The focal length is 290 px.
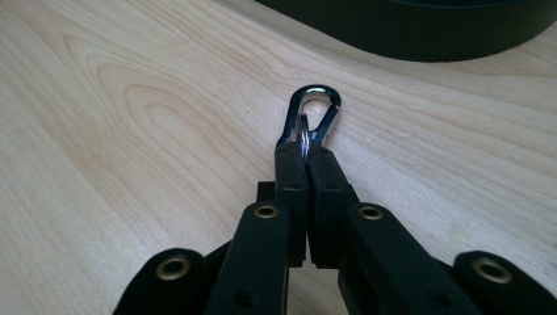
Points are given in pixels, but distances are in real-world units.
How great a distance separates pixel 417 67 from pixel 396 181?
6.2 centimetres

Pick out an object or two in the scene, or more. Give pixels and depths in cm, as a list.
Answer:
- black oval tray (426, 33): 12.5 cm
- silver carabiner clip (317, 112): 13.4 cm

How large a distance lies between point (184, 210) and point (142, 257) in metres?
0.024

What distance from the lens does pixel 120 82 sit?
0.162 metres

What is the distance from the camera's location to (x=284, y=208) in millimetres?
74

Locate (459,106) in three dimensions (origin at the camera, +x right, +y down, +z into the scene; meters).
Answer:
(0.080, -0.022, 0.126)

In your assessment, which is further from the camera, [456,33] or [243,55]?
[243,55]

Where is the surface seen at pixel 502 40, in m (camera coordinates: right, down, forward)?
(0.101, -0.053, 0.127)

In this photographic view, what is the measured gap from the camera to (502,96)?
0.125 metres

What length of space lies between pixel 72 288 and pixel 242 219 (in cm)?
9.4

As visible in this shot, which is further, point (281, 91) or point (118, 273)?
point (281, 91)

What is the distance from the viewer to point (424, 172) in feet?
0.378

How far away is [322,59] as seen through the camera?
0.149 m

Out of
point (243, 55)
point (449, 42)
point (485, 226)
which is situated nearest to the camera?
point (485, 226)

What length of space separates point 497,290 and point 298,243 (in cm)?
4.4

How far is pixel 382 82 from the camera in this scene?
0.451ft

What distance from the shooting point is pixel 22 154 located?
0.489ft

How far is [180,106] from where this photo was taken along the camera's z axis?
0.148 m
